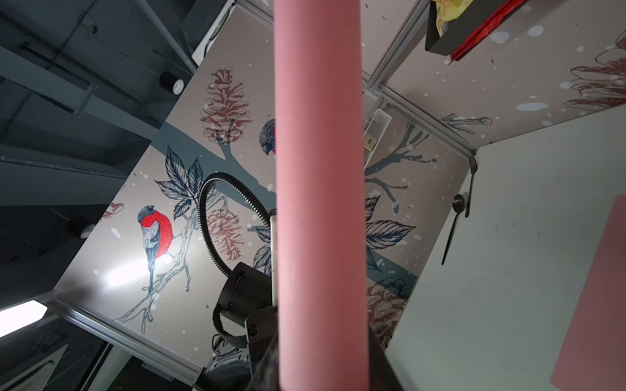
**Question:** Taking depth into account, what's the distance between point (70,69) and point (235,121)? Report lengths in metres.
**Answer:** Measured point to point, point (70,69) and point (235,121) are 2.54 m apart.

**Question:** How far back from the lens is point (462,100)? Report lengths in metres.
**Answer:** The z-distance from the camera to point (462,100) is 0.70 m.

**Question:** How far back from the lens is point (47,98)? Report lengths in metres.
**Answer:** Measured from the camera, point (47,98) is 1.84 m away.

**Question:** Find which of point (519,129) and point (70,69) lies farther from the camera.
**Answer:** For point (519,129) versus point (70,69), the deeper object is point (70,69).

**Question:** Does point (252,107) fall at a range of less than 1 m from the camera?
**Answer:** yes

